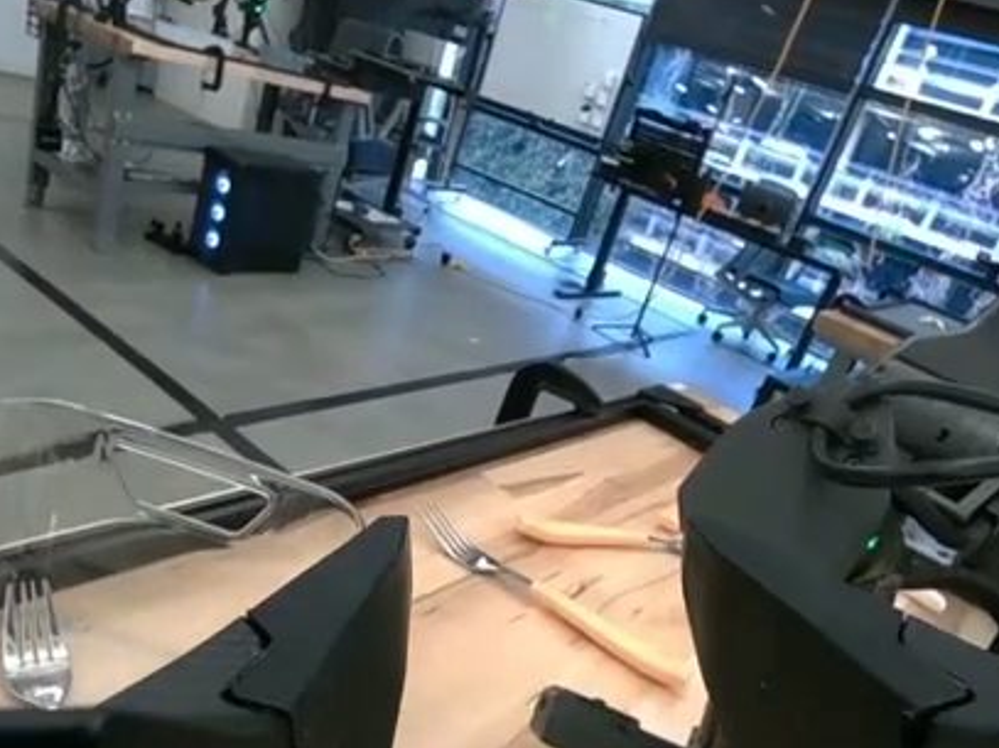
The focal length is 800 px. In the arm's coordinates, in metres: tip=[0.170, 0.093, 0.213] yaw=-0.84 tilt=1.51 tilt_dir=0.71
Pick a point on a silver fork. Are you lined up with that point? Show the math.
Silver fork: pixel (33, 641)
Spot straight below the gripper: below the picture
Error right in the picture ≈ -0.139 m
Error up in the picture ≈ 0.179 m
Picture right, in the arm's axes = (cos(yaw), sin(yaw)) = (cos(-0.84), sin(-0.84)) = (0.667, -0.745)
Picture up, in the arm's axes = (-sin(yaw), cos(yaw)) = (0.745, 0.667)
Move = error right × picture right + error up × picture up = -0.139 × (0.667, -0.745) + 0.179 × (0.745, 0.667) = (0.041, 0.223) m
Goal = tip + move = (0.170, 0.093) + (0.041, 0.223) = (0.211, 0.316) m
Length of the move = √(0.041² + 0.223²) = 0.227 m
Lined up (within 0.02 m)? 0.227 ≥ 0.02, so no
